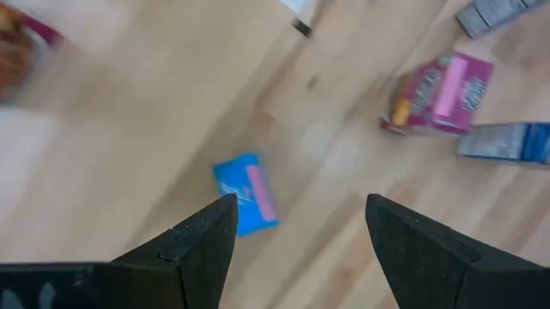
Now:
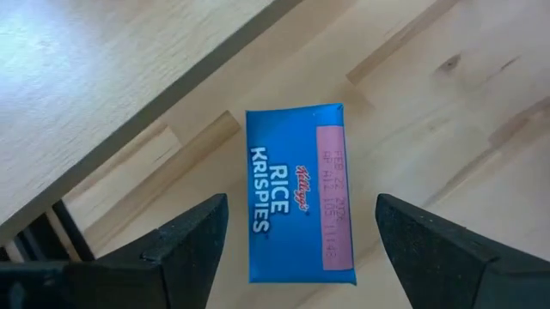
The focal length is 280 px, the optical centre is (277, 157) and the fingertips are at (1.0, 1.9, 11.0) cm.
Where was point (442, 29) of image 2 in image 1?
[303, 62]
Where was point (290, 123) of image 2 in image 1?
[234, 168]
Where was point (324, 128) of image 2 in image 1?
[250, 167]
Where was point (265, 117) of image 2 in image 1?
[221, 166]
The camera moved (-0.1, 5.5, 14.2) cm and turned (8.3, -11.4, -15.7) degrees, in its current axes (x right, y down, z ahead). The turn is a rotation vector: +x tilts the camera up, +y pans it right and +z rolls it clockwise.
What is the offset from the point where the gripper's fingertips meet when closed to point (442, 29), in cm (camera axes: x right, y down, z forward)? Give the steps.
Match in image 1: (303, 62)
Lens distortion: small
With the camera's turn undone = (303, 62) rotated by (-8.3, 11.4, 15.7) degrees = (378, 120)
Parallax in y = 120 - 29 = 91 px
Pixels from centre = 120 - 157 = -37 px
Depth = (focal length * move down - pixels from centre * move ahead) / parallax = (280 * 5.5 - (-37) * 14.2) / 91 = (1540 - (-525.4)) / 91 = 2065.4 / 91 = 22.7 cm
Right of the camera: about 13.6 cm
Down from the camera: about -10.5 cm
Offset = (right, down, depth) - fingertips = (13.6, -10.5, 22.7) - (1.0, 1.9, 11.0) = (12.6, -12.4, 11.7) cm
Would the fingertips close on that exact spot? no
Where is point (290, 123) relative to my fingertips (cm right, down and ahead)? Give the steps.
Match in image 1: (234, 168)
Lens distortion: small
With the camera's turn undone = (234, 168) rotated by (-8.3, 11.4, 15.7) degrees = (282, 204)
Parallax in y = 204 - 123 = 81 px
Pixels from centre = 204 - 157 = 47 px
Depth = (focal length * move down - pixels from centre * move ahead) / parallax = (280 * 5.5 - 47 * 14.2) / 81 = (1540 - 667.4) / 81 = 872.6 / 81 = 10.8 cm
Right of the camera = (x - centre x) * depth / focal length = (290 - 277) * 10.8 / 280 = 0.5 cm
Down from the camera = (y - centre y) * depth / focal length = (123 - 157) * 10.8 / 280 = -1.3 cm
Offset = (right, down, depth) - fingertips = (0.5, -1.3, 10.8) - (1.0, 1.9, 11.0) = (-0.5, -3.2, -0.2) cm
Would the fingertips close on that exact spot? no
